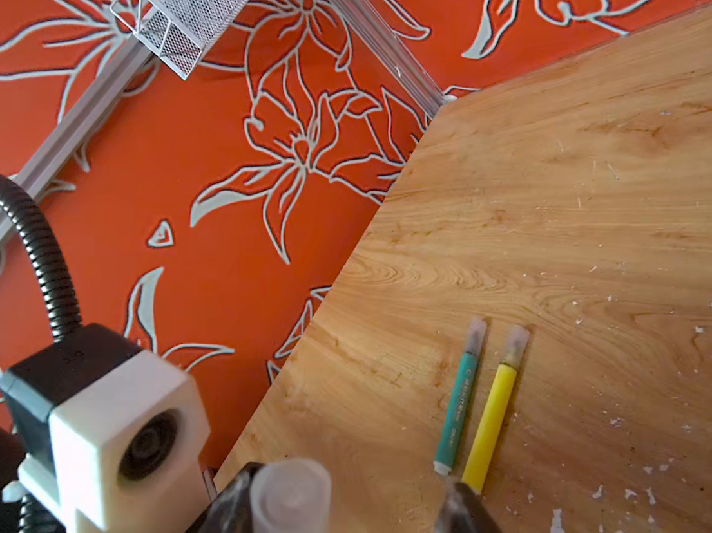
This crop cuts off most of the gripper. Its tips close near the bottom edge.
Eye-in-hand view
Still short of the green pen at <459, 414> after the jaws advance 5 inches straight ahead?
yes
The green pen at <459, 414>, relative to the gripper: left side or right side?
right
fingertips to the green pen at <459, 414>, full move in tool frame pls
right by 3.9 inches; down by 7.5 inches; forward by 8.3 inches
